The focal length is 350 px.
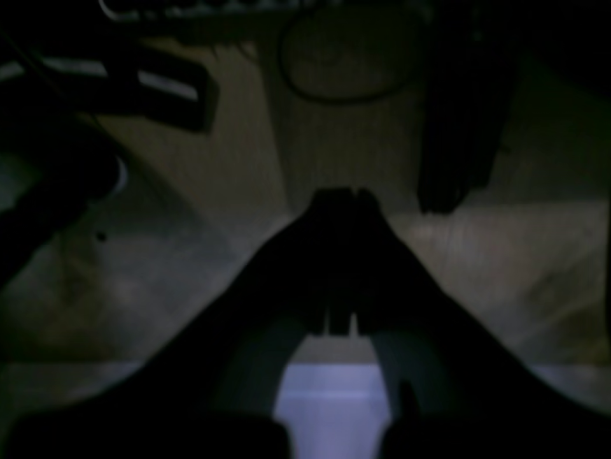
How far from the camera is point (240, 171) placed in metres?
0.734

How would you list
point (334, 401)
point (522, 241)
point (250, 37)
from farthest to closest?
1. point (334, 401)
2. point (522, 241)
3. point (250, 37)

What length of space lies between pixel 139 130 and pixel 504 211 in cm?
77.7

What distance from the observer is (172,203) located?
810mm

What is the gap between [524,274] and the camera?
33.24 inches

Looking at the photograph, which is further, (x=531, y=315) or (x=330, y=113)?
(x=531, y=315)

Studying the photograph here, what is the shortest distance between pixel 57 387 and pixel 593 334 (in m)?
1.814

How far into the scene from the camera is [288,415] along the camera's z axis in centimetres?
108.5

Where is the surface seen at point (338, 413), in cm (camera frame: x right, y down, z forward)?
(10.4, 57.4, 106.8)

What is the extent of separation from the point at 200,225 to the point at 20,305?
73.0cm

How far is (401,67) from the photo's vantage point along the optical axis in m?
0.566

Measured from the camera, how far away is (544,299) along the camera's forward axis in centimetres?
89.5

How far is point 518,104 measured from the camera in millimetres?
585

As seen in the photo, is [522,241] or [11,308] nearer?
[522,241]

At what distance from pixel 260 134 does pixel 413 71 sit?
29.9 centimetres

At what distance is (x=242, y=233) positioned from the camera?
2.762ft

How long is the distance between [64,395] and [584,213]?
1.696 m

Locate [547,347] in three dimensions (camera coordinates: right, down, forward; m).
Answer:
(0.769, 0.377, 1.029)

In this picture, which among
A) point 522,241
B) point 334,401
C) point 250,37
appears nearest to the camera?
point 250,37

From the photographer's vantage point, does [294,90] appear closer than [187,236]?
Yes

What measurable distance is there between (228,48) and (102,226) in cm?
55.4

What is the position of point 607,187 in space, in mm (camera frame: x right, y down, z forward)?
(634, -89, 670)

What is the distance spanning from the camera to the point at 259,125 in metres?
0.666
